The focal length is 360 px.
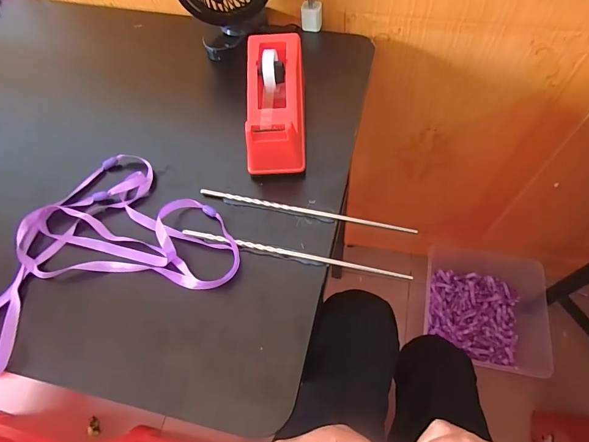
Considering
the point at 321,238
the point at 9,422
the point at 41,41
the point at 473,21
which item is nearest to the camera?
the point at 321,238

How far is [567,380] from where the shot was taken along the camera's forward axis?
3.129 ft

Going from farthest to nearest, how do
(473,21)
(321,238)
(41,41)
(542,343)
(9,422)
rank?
1. (9,422)
2. (542,343)
3. (41,41)
4. (473,21)
5. (321,238)

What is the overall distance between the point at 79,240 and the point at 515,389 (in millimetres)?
1192

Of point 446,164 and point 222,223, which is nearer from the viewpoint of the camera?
point 222,223

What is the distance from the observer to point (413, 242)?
1100mm

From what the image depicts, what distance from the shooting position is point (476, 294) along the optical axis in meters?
0.99

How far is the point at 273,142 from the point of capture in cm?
34.7

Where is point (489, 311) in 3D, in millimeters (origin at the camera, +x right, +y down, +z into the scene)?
(552, 255, 977)

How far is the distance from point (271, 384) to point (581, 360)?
1062mm

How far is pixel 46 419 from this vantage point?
1.00 m

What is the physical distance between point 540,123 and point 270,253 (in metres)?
0.55

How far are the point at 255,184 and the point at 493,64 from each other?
408 millimetres

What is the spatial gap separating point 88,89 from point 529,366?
1219 mm

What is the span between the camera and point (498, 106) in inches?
22.78

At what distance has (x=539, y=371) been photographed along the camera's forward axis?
0.84 meters

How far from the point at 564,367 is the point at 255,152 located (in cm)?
110.8

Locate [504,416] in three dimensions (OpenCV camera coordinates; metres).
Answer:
(0.630, 0.585, 1.034)

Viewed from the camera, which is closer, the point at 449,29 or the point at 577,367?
the point at 449,29

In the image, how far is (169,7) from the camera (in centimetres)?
58.8

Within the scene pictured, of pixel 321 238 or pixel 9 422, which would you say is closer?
pixel 321 238

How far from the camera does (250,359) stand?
0.984 ft

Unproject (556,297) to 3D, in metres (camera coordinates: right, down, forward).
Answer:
(0.672, 0.195, 0.876)
